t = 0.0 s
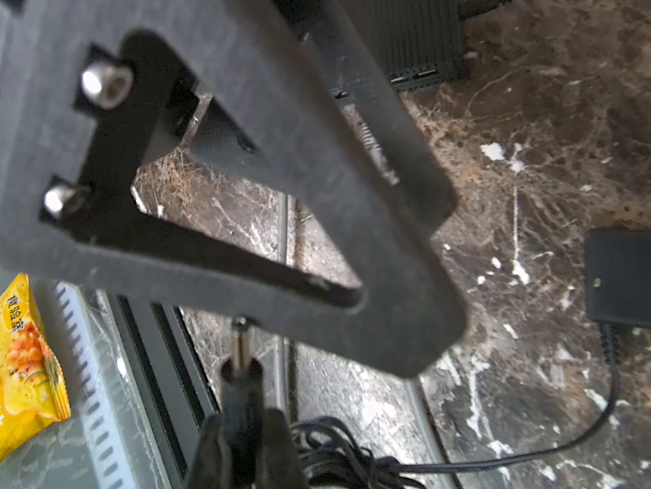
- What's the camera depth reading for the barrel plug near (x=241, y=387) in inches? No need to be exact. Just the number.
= 3
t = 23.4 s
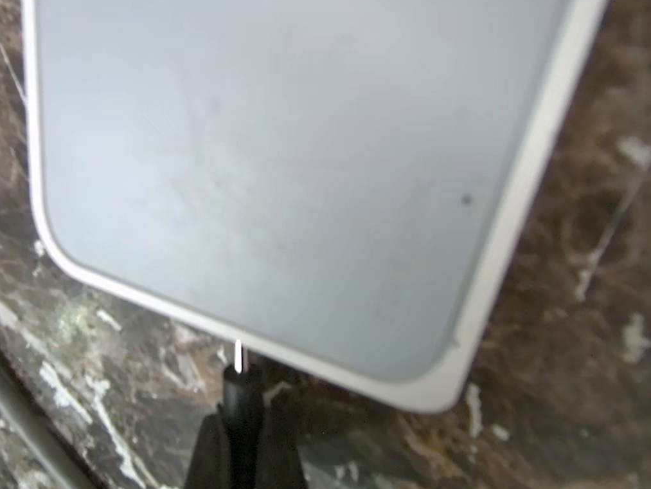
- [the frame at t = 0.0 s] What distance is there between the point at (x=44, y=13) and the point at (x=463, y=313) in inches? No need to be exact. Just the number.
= 3
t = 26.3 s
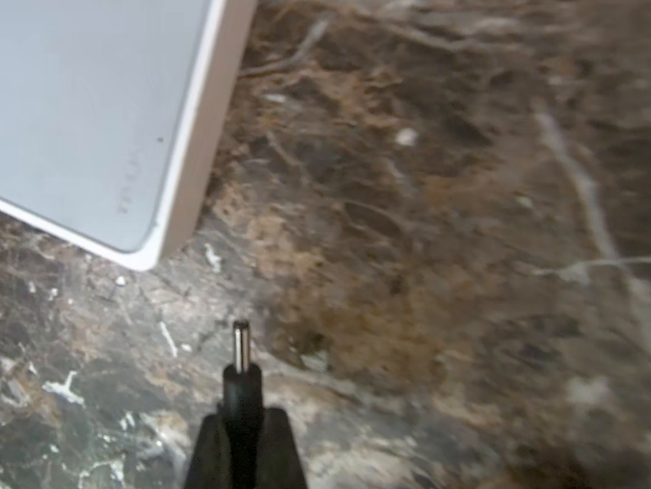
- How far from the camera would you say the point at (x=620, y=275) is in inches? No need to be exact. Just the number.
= 4
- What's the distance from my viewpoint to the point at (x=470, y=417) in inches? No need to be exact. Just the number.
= 5
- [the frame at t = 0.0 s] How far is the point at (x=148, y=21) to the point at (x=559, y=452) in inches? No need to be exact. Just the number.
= 9
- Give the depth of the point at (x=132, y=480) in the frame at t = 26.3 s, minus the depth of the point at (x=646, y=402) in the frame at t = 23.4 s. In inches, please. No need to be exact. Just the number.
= 2
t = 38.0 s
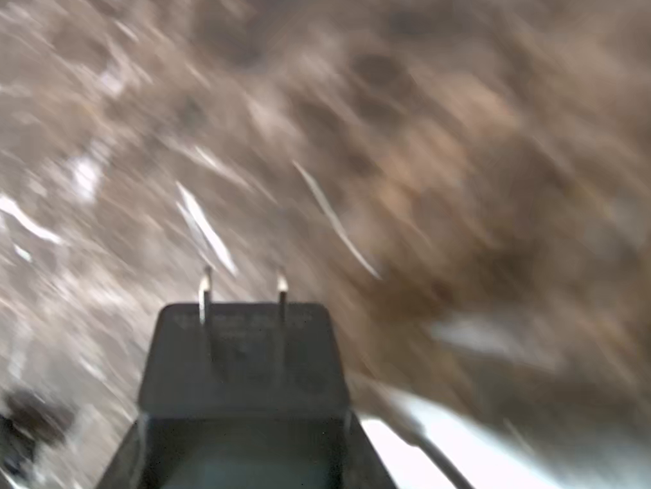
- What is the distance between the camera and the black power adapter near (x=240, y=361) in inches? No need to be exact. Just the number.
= 3
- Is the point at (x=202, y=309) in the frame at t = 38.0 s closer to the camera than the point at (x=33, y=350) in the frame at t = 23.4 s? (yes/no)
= yes
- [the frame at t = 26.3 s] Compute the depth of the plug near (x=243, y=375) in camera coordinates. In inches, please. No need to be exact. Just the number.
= 4
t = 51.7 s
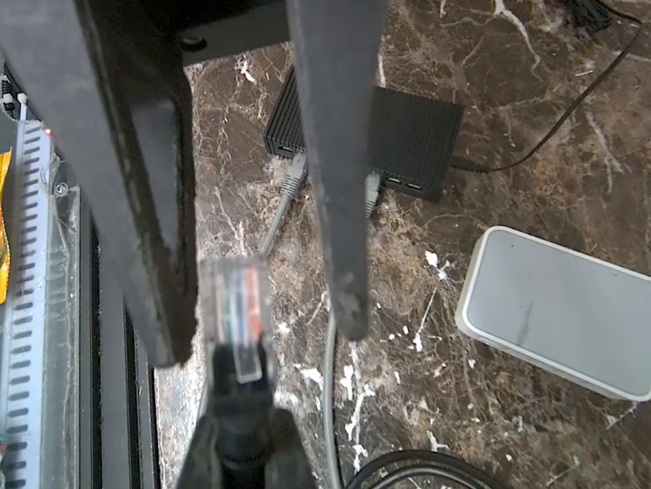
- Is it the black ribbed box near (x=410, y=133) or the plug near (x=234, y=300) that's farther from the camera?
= black ribbed box
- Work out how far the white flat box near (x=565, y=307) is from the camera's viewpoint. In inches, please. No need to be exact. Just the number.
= 12
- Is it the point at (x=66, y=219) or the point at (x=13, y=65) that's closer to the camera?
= point at (x=13, y=65)
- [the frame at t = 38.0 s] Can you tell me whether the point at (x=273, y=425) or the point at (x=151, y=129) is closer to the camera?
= point at (x=273, y=425)
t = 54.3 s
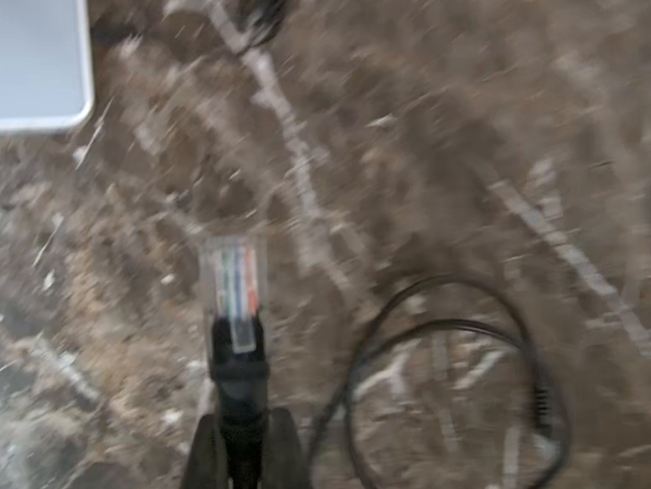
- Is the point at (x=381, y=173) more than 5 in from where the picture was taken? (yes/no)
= yes
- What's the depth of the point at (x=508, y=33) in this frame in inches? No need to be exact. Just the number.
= 12
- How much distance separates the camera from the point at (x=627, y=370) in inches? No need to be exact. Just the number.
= 16
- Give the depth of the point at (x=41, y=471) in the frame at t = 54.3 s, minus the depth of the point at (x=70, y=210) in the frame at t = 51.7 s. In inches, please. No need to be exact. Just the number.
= -6
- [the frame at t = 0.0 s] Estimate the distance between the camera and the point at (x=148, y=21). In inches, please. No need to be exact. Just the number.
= 2
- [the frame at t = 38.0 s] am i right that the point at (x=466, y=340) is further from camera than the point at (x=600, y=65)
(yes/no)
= yes
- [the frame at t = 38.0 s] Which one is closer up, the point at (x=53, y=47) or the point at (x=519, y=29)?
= point at (x=519, y=29)
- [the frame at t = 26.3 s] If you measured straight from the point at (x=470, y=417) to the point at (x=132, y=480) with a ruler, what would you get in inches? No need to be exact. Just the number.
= 4
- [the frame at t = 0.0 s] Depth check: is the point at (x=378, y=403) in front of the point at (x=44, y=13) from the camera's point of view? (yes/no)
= no
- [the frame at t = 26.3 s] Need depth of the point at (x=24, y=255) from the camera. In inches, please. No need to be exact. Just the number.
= 5
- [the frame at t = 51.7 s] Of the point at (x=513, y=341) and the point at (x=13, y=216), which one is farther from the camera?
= point at (x=13, y=216)
